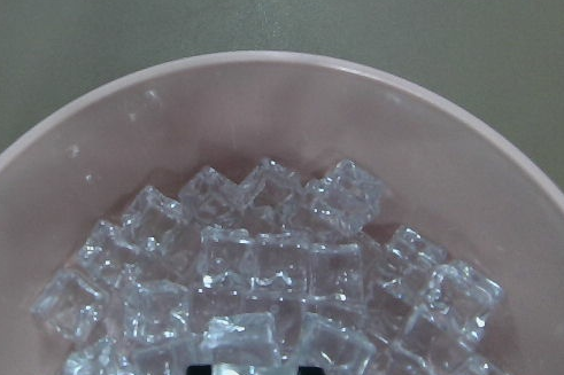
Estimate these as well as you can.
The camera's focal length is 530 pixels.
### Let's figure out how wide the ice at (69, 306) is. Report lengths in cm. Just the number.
2.3

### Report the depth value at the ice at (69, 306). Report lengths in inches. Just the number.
7.7

